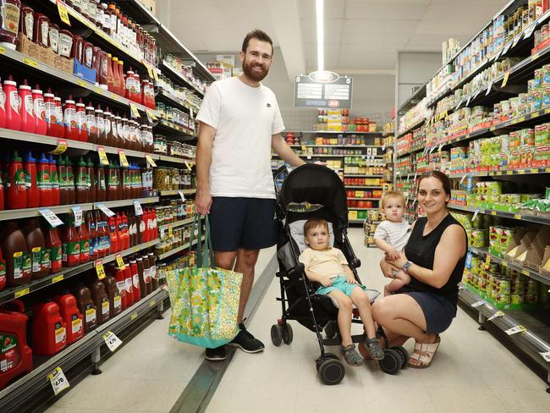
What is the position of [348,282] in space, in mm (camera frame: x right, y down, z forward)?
(466, 483, 2641)

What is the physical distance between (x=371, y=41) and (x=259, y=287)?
7539mm

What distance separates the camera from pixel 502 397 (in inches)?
86.8

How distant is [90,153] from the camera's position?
9.50 ft

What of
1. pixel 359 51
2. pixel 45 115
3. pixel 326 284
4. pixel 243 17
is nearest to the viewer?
pixel 45 115

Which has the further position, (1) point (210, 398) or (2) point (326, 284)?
(2) point (326, 284)

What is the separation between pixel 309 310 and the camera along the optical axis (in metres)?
2.55

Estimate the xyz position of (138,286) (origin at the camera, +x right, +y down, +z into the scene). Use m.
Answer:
(-1.03, 0.60, 3.12)

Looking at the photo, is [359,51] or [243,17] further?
[359,51]

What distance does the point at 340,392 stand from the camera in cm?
223

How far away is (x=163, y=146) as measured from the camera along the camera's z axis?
3814 millimetres

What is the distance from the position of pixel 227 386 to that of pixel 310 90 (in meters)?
8.91

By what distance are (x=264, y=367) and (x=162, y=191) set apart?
1889 millimetres

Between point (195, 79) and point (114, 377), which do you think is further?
point (195, 79)

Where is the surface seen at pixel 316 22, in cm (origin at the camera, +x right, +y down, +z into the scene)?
(84, -379, 852)

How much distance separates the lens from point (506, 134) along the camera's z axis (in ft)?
11.9

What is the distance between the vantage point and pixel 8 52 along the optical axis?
1.76 metres

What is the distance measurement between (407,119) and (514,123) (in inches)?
178

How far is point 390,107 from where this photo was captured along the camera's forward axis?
12.7 m

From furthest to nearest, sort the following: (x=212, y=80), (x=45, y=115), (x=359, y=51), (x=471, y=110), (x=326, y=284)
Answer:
(x=359, y=51)
(x=212, y=80)
(x=471, y=110)
(x=326, y=284)
(x=45, y=115)

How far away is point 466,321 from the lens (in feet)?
11.5

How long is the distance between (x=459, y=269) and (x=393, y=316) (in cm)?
47

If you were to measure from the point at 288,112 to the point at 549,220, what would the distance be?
1094 centimetres
